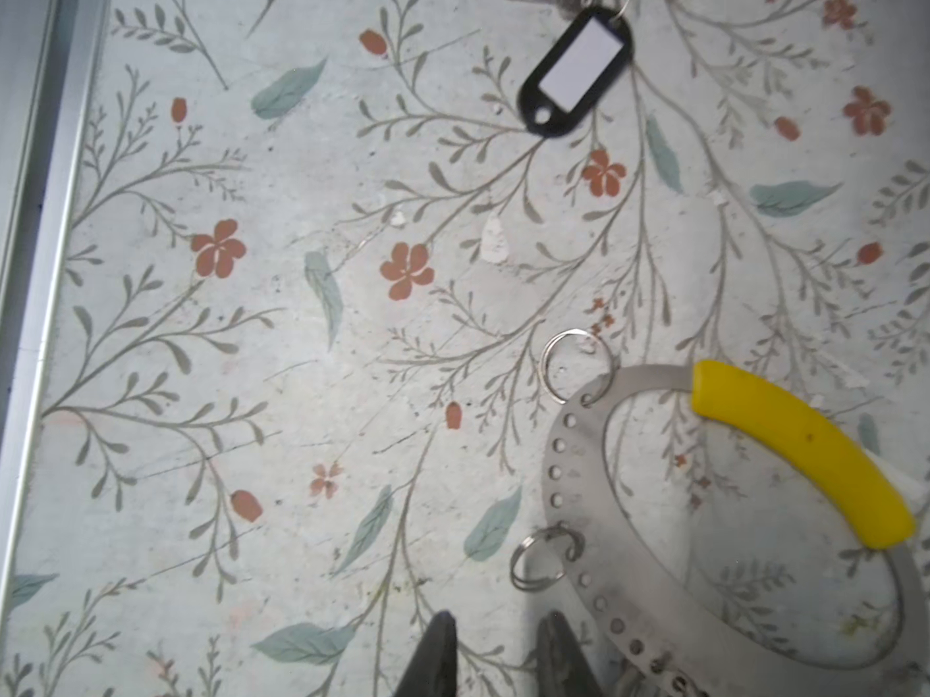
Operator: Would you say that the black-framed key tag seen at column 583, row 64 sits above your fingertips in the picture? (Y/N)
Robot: Y.
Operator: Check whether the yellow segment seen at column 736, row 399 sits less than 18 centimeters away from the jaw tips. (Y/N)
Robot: Y
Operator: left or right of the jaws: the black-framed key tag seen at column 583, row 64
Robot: Pretty sure it's right.
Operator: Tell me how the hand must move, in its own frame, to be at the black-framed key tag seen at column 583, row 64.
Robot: Shift 3.1 centimeters to the right, 11.1 centimeters up and 12.1 centimeters forward.
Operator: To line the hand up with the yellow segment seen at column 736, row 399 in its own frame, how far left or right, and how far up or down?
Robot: Aligning the claw with the yellow segment seen at column 736, row 399 in the gripper's frame takes 7.7 centimeters to the right and 2.0 centimeters up.
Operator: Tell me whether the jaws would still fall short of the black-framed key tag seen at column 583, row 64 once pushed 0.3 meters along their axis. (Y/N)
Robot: N
